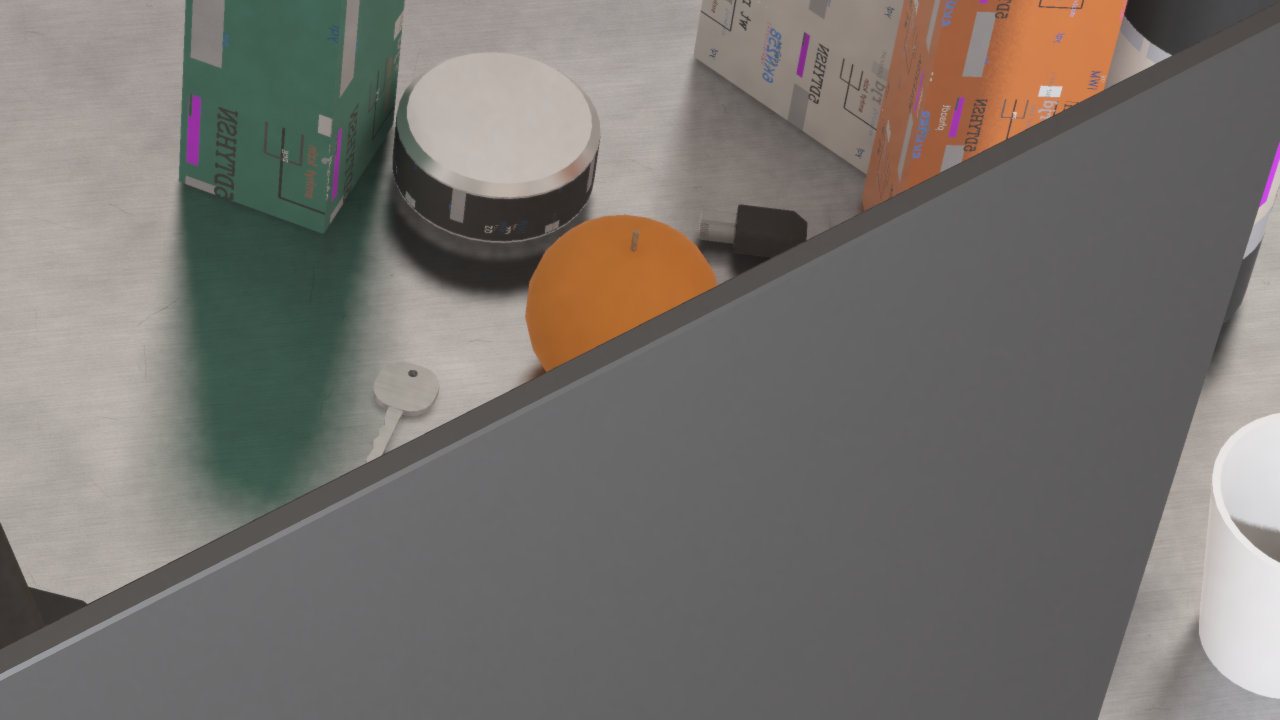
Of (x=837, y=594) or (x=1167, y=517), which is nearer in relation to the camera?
(x=837, y=594)

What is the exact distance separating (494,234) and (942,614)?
1.605 ft

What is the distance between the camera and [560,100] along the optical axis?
5.673 ft

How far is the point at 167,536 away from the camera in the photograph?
1.595 metres

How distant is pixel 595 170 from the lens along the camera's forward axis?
68.37 inches

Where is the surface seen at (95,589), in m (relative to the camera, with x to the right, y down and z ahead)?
(-0.207, 0.087, 1.574)

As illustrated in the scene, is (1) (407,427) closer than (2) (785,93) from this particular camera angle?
Yes

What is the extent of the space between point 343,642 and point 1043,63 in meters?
0.642

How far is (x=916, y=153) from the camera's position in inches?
64.69

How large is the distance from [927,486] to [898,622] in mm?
65

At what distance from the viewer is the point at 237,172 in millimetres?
1704

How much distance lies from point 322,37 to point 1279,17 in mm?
568

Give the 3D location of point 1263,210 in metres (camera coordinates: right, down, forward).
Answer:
(0.254, -0.061, 1.687)

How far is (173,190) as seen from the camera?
171.9 cm

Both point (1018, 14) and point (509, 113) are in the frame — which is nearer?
point (1018, 14)

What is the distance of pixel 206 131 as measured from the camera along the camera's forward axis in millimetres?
1694

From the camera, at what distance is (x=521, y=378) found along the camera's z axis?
5.478ft
